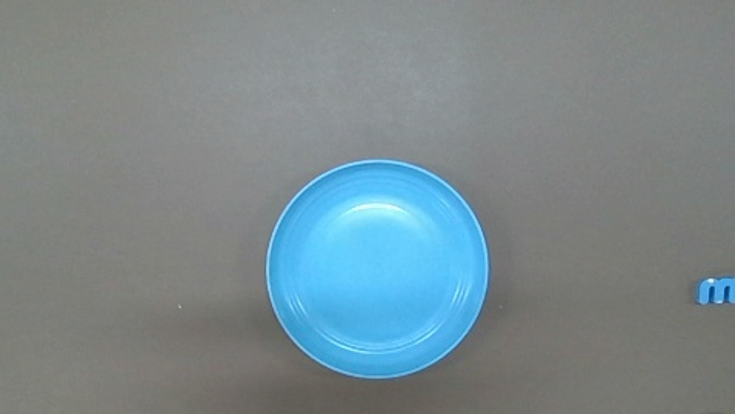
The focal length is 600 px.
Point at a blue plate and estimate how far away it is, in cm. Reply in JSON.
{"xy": [377, 256], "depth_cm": 54.7}
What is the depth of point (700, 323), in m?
0.55
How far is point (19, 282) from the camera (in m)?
0.57
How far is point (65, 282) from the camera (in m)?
0.57
